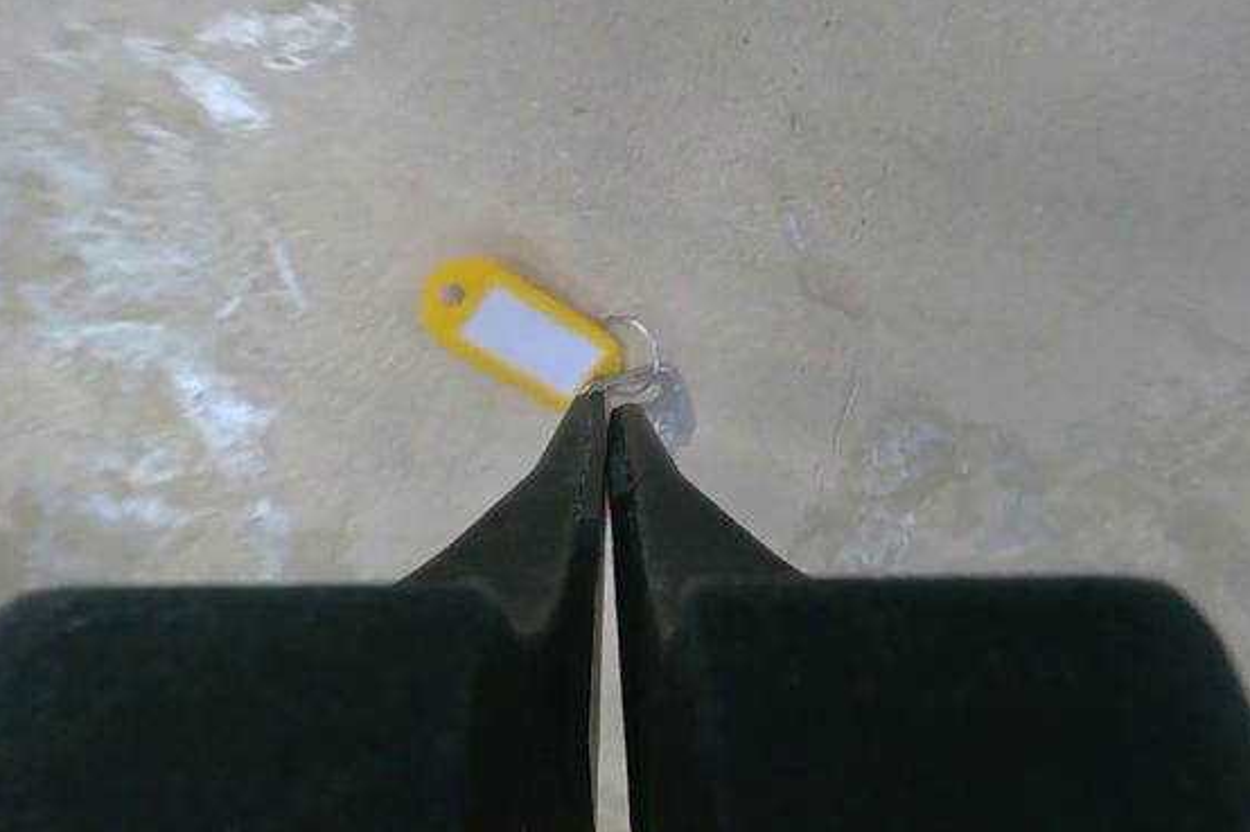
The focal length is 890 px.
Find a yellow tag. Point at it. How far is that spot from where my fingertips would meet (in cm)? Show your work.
Where the fingertips would meet: pixel (599, 417), depth: about 15.0 cm
Yellow tag: pixel (483, 312), depth: about 20.1 cm
Forward = object depth - fingertip depth = 20.1 - 15.0 = 5.1 cm
Right of the fingertips: about -2.6 cm
Down from the fingertips: about -1.8 cm
Distance = sqrt(forward^2 + right^2 + down^2) = sqrt(5.1^2 + (-2.6)^2 + (-1.8)^2) = 6.0 cm
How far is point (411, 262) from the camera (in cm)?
20.0
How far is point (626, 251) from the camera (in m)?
0.20
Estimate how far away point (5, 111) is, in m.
0.19
